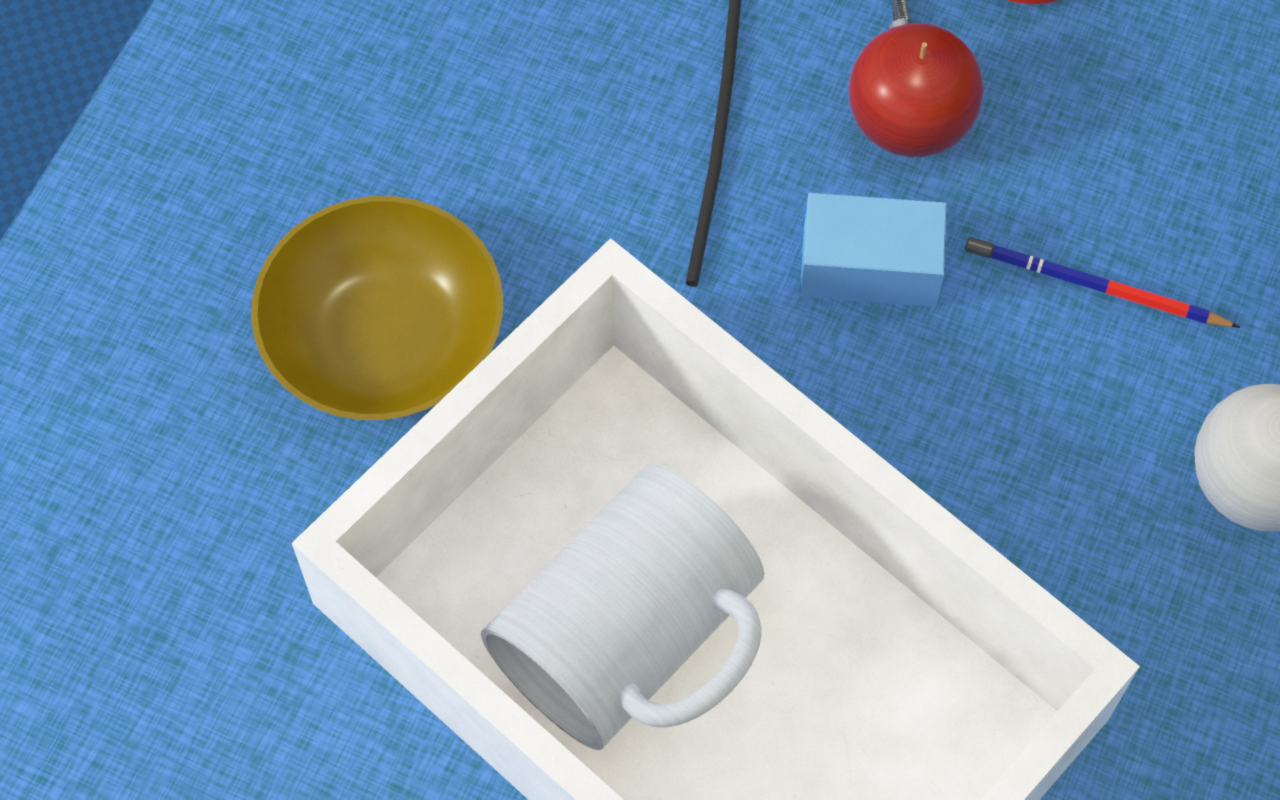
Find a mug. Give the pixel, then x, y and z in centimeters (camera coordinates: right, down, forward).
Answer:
[631,611], at (-0.4, 8.9, 102.4)

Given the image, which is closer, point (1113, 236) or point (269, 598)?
point (269, 598)

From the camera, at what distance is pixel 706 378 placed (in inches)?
43.17

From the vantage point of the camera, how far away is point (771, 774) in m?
1.066

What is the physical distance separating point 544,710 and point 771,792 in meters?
0.106

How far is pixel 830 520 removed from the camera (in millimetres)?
1112

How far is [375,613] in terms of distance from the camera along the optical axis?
3.350 feet

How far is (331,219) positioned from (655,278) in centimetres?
17.0

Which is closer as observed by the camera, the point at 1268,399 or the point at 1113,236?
the point at 1268,399

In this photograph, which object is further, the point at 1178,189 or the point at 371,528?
the point at 1178,189

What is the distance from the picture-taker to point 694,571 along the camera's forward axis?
1.035 m

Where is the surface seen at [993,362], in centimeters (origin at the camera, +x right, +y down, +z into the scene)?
(16.8, -1.8, 115.4)

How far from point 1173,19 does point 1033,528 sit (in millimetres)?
293

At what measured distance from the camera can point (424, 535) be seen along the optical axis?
111.3cm

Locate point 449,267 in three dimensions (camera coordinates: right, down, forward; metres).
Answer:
(-0.091, -0.063, 1.160)

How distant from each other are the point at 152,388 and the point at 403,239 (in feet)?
0.453

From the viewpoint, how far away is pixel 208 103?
3.982 ft

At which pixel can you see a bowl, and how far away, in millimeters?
(376,307), 1161 millimeters

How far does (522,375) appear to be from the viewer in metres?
1.083
